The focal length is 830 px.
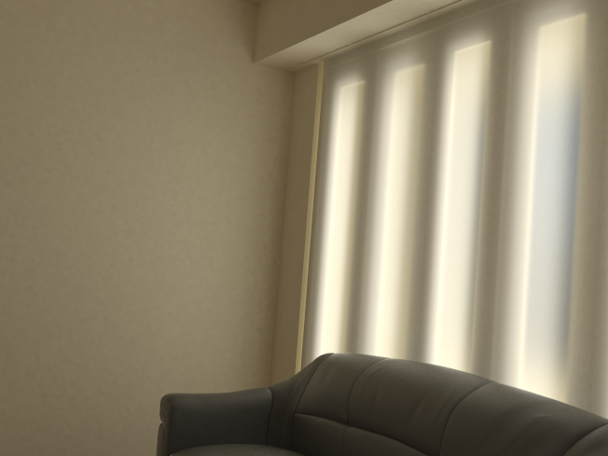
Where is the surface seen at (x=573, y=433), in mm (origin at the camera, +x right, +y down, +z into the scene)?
(875, 667, 2667)

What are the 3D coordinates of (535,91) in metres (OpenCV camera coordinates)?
(0.96, -0.57, 3.38)

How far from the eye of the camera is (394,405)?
3.37m

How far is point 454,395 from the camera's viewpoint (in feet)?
10.3

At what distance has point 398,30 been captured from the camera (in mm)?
4367

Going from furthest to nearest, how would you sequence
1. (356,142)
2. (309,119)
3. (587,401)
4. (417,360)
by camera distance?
(309,119) > (356,142) > (417,360) > (587,401)

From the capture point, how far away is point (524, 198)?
339cm

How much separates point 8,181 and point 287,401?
200 centimetres

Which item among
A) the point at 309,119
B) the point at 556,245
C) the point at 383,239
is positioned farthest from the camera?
the point at 309,119

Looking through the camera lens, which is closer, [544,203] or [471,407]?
[471,407]

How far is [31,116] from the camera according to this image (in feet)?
15.6

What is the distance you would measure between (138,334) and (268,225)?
3.54 feet

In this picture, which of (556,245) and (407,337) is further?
(407,337)

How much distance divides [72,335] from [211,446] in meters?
1.41

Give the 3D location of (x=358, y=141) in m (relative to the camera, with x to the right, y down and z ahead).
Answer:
(0.31, -0.49, 4.64)

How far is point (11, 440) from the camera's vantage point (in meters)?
4.69

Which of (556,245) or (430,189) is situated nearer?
(556,245)

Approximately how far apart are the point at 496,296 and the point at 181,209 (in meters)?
2.33

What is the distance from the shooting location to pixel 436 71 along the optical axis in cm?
403

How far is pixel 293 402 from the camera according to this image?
4.15 meters

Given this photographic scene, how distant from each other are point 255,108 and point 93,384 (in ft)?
6.50

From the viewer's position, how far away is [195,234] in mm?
5194

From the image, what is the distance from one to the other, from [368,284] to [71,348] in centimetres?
179
